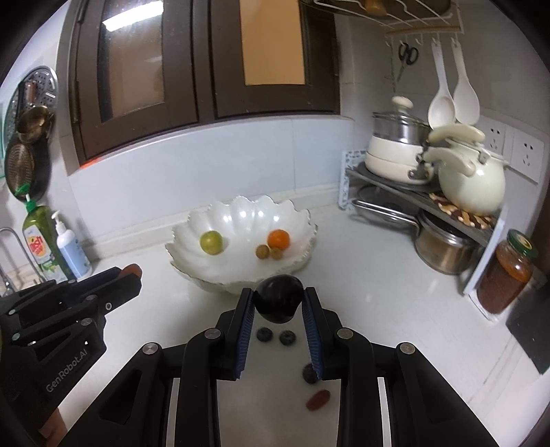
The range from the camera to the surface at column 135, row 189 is 16.2 in.
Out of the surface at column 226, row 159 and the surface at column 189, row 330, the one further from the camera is the surface at column 226, row 159.
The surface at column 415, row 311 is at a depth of 11.0 in.
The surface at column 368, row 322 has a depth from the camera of 11.0 in.
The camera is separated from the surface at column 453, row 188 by 11.1 in.
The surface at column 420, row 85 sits 11.9 in from the camera.
